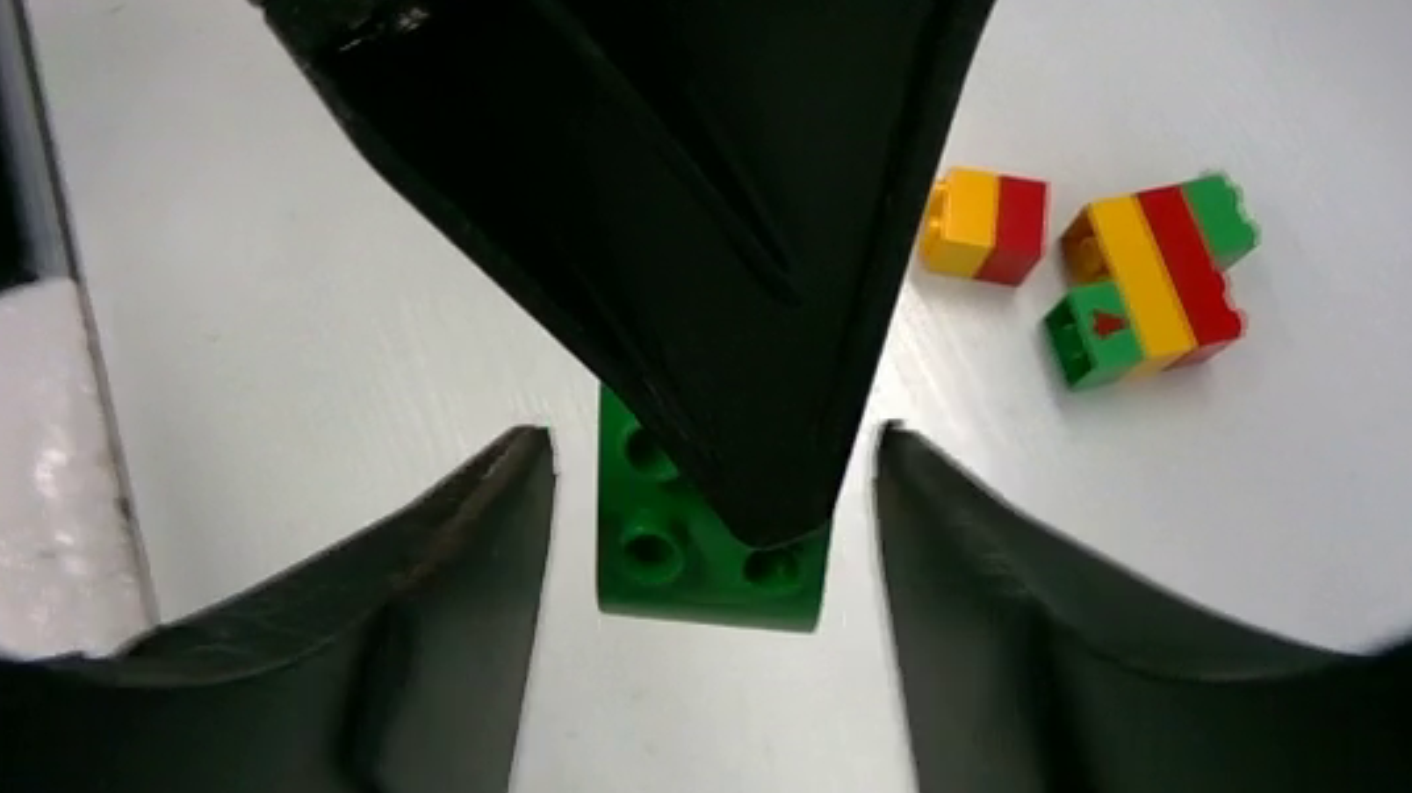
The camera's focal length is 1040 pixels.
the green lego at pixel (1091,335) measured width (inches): 1.2
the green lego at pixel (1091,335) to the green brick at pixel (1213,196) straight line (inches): 3.1
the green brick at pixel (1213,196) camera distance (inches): 15.4
